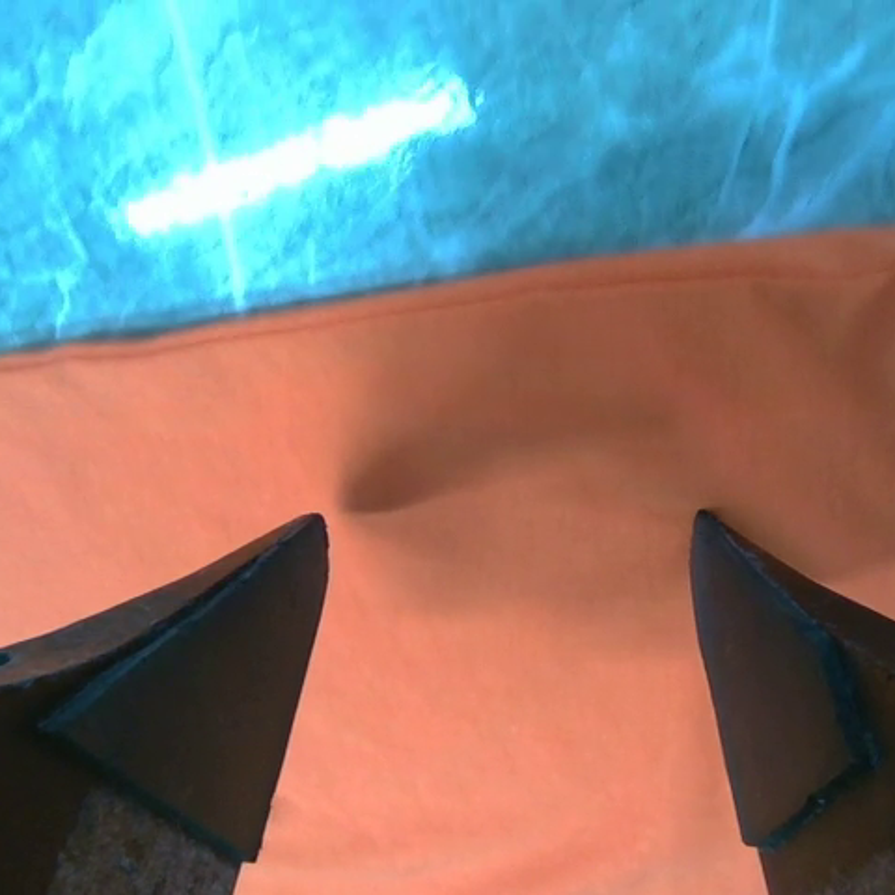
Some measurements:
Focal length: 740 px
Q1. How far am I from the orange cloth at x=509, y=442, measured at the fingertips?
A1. 0.7 in

